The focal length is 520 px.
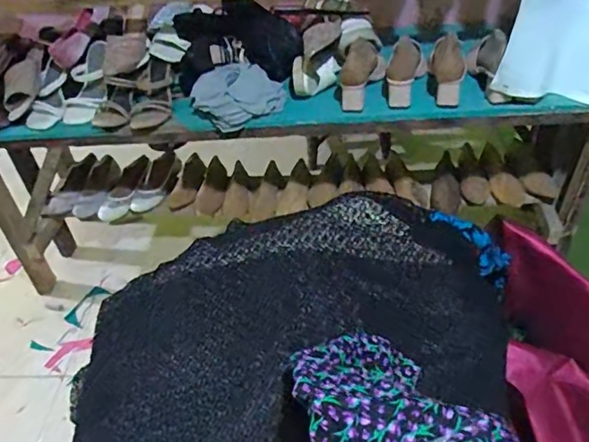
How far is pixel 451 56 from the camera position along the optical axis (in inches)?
42.19

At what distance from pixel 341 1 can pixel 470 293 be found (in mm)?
741

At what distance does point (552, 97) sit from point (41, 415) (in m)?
1.466

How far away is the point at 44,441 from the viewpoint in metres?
1.288

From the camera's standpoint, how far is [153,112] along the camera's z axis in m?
1.219

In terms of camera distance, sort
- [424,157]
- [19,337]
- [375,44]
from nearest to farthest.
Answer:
[375,44], [19,337], [424,157]

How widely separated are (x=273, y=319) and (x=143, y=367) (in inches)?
8.50

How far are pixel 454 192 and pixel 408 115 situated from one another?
41.0 centimetres

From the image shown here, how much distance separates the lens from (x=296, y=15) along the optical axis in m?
1.269

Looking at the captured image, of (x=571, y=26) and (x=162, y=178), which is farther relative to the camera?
(x=162, y=178)

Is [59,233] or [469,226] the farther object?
[59,233]

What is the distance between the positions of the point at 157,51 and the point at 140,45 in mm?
42

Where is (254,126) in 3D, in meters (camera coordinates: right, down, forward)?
(-0.091, -0.213, 1.168)

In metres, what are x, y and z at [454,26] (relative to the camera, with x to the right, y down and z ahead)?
(0.456, -0.554, 1.479)

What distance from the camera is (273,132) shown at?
1.212m

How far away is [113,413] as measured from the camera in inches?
29.68

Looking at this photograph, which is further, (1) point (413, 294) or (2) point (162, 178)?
(2) point (162, 178)

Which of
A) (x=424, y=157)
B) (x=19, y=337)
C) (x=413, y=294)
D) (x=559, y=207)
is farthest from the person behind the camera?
(x=424, y=157)

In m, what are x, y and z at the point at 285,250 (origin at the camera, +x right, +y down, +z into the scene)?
(-0.015, 0.045, 0.798)

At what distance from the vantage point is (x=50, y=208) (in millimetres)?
1566

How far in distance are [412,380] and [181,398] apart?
313mm

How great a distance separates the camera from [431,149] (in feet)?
6.705

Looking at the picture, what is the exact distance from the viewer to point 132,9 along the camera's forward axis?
4.415 ft
